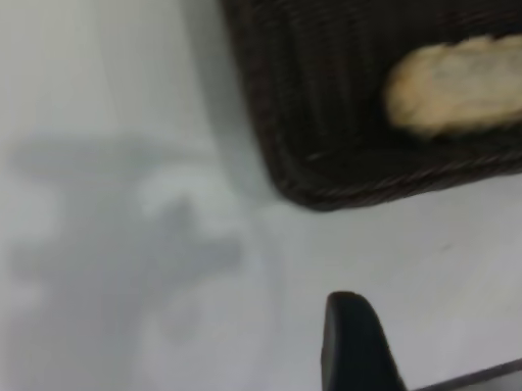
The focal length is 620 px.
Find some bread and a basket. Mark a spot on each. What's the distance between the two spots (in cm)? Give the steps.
Bread: at (463, 82), depth ~ 41.4 cm
Basket: at (311, 97), depth ~ 45.1 cm
Offset across the image ~ 9.4 cm
Depth offset = 45.1 - 41.4 = 3.7 cm
Straight-line distance = sqrt(offset across the image**2 + depth offset**2) = sqrt(9.4**2 + 3.7**2) = 10.1 cm
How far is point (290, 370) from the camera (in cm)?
47.2
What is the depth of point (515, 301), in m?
0.497
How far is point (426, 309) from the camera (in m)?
0.487
